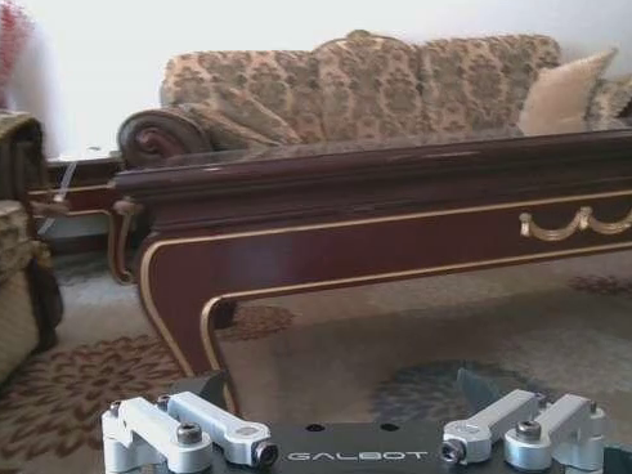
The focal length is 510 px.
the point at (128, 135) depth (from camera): 1.83 m
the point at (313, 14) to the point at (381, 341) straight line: 2.04 m
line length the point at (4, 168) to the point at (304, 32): 1.89 m
